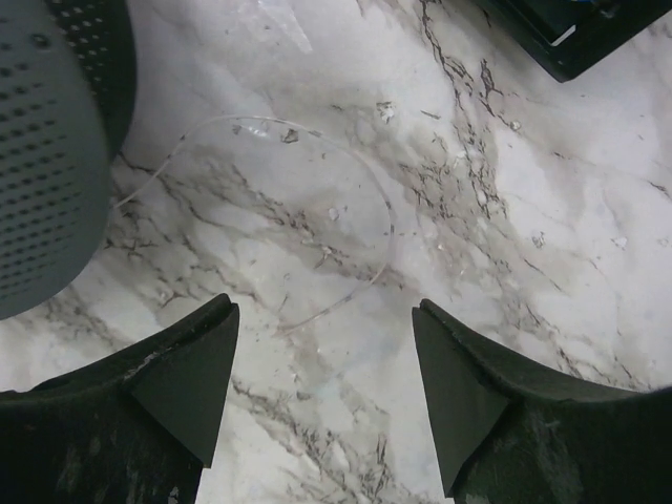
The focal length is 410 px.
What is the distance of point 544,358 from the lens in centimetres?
21.9

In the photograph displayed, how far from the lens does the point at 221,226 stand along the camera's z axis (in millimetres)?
204

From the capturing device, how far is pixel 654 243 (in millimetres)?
202

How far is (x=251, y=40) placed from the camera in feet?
0.60

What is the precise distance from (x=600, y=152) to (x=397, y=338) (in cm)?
13.3

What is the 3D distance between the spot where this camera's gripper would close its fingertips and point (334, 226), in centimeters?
6.4

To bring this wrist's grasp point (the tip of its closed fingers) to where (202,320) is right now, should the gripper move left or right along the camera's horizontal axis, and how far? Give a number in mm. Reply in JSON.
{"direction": "left", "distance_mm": 34}

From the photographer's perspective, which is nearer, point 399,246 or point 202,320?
point 202,320

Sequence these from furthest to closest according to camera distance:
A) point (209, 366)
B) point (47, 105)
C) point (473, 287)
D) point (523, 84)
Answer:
point (473, 287), point (523, 84), point (209, 366), point (47, 105)

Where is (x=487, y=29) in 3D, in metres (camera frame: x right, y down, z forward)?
(0.065, -0.099, 0.179)

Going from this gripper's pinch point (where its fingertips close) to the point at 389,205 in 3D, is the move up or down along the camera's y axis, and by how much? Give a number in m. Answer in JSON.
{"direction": "up", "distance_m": 0.044}

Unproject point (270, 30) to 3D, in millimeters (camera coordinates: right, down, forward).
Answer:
(-30, -99, 181)

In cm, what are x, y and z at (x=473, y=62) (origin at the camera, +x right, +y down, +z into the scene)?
(6.0, -8.6, 18.3)

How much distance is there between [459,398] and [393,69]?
148 millimetres

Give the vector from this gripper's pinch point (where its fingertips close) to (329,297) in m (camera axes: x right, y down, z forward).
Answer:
(0.001, 0.002, 0.064)

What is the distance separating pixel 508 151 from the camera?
19.2 cm

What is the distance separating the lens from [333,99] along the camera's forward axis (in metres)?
0.19

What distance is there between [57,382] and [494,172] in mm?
184

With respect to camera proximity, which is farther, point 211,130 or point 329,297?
point 329,297

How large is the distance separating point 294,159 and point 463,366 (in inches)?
5.38

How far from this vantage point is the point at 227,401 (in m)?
0.23

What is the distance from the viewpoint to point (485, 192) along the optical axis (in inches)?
7.77

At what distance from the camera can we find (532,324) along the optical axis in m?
0.21

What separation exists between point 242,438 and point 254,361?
51mm

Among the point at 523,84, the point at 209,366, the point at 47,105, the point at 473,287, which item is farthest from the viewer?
the point at 473,287

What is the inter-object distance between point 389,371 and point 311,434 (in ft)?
0.20

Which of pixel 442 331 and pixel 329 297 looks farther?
pixel 329 297
